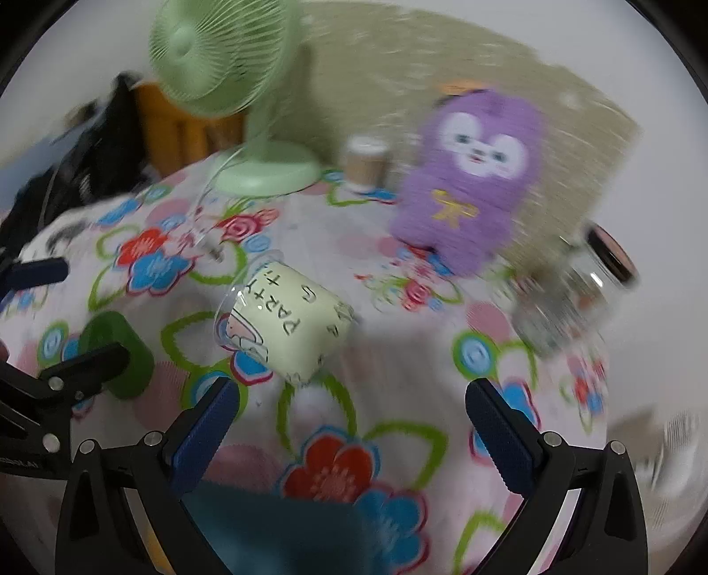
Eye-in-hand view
Q1. How far away from the viewer does the surface at (426,93) sit?
1. 26 centimetres
2. 50 centimetres
A1. 1

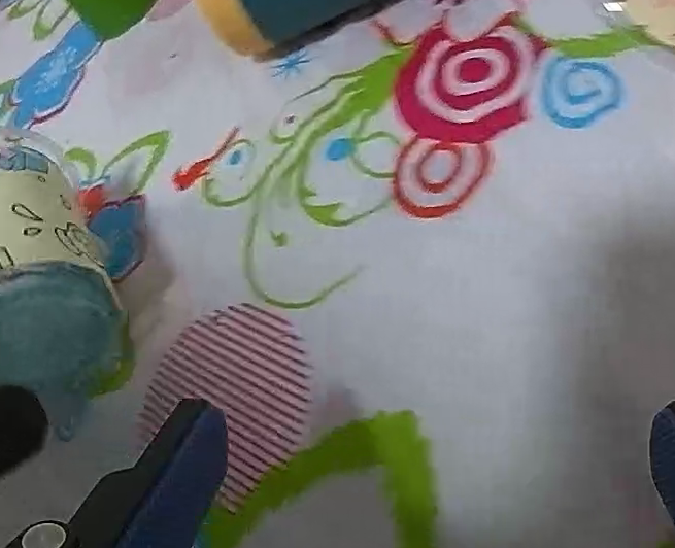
Q2. How far away from the viewer does the surface at (236,357) sit?
1. 18 centimetres
2. 12 centimetres
3. 8 centimetres
A2. 1

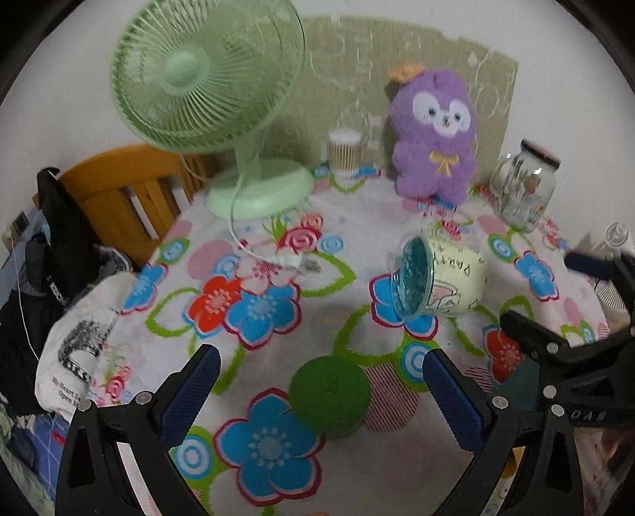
Q3. How far away from the viewer does the surface at (432,220) sit?
1. 31 centimetres
2. 69 centimetres
3. 46 centimetres
4. 21 centimetres
A3. 1

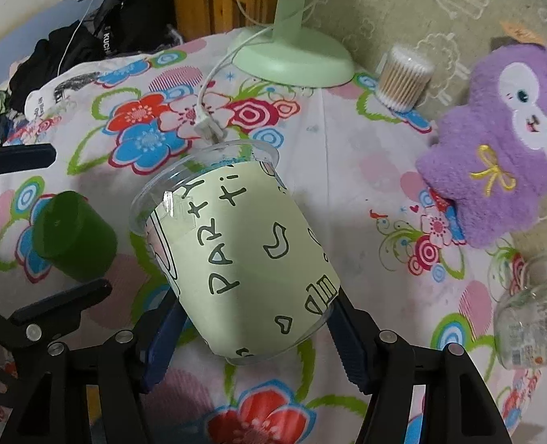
Q4. How far away from the viewer does the surface at (305,364) sit?
1. 9 centimetres
2. 14 centimetres
3. 35 centimetres
4. 22 centimetres
A4. 2

